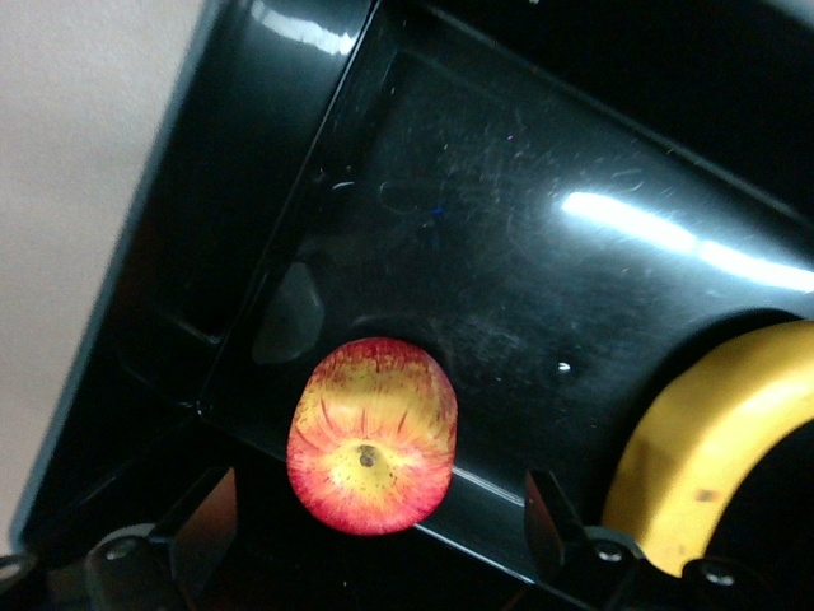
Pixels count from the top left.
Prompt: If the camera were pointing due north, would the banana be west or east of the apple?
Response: east

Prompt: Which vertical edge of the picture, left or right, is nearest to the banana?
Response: right

